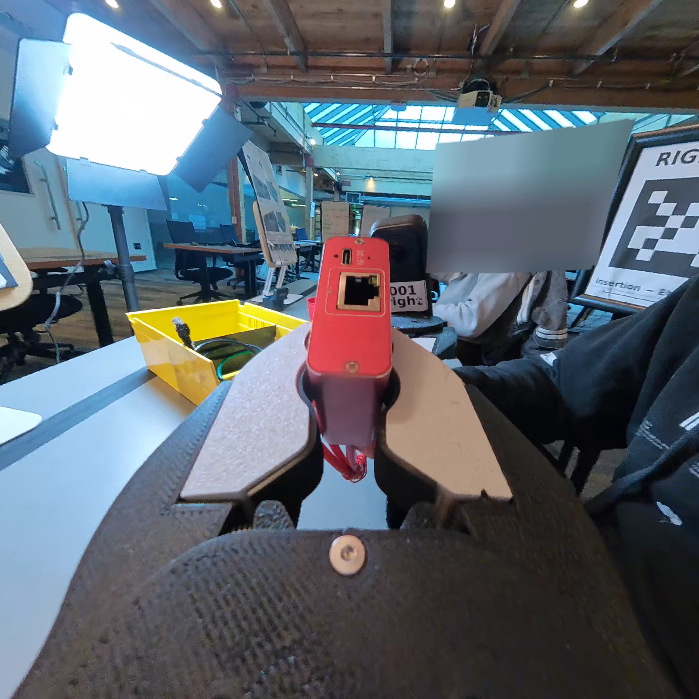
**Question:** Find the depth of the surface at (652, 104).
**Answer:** approx. 380.4 centimetres

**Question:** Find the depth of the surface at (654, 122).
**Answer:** approx. 442.5 centimetres

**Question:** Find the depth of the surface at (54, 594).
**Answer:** approx. 21.0 centimetres

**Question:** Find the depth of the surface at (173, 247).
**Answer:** approx. 309.6 centimetres

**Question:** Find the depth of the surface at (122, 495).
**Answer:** approx. 6.2 centimetres

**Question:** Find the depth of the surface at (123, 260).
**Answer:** approx. 69.6 centimetres

